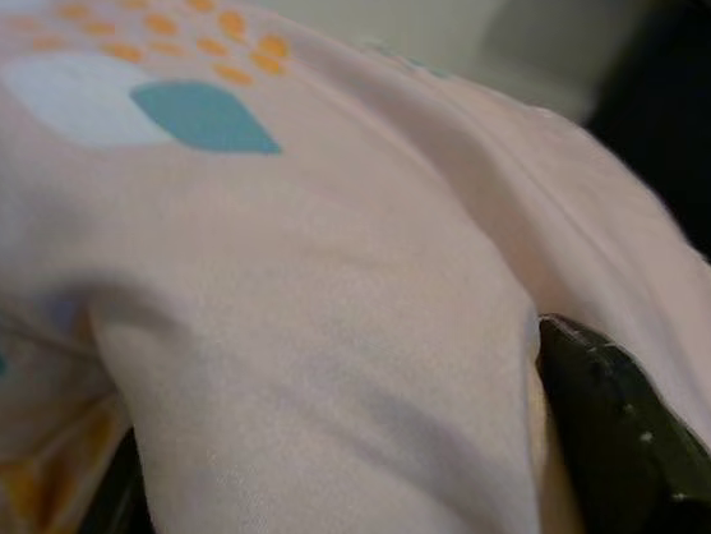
shallower of the spot at pixel x=592, y=242 and the spot at pixel x=576, y=442:
the spot at pixel x=576, y=442
camera range to the spot at pixel x=631, y=343:
0.10 m
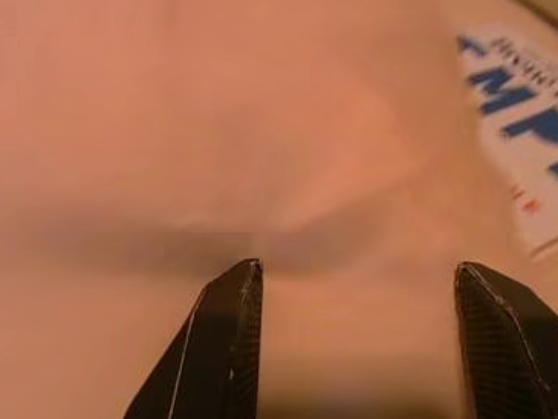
shallower of the spot at pixel x=116, y=292 and the spot at pixel x=552, y=5:
the spot at pixel x=116, y=292
camera range to the spot at pixel x=103, y=190:
0.11 m
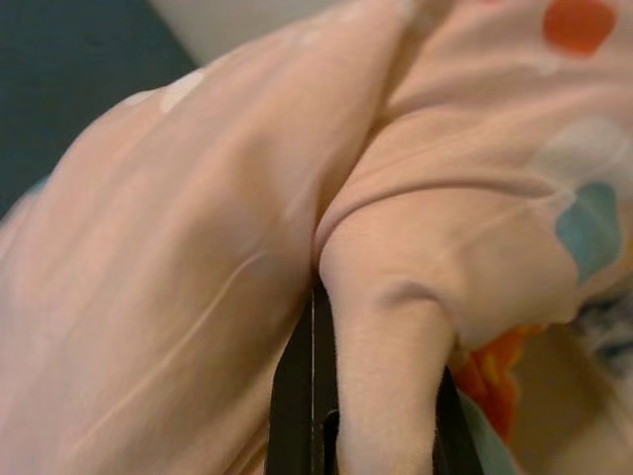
shallower of the spot at pixel x=280, y=461 and the spot at pixel x=336, y=194:
the spot at pixel x=280, y=461
camera range to the spot at pixel x=95, y=405:
0.08 m
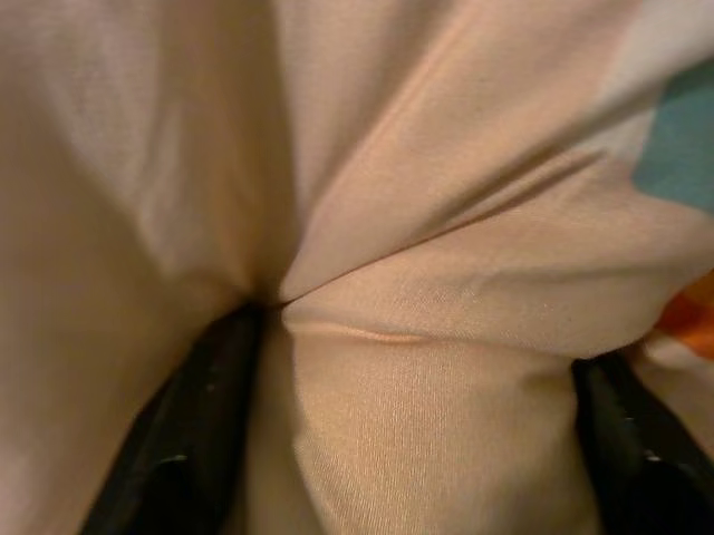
camera range to the spot at pixel x=575, y=184:
0.06 m
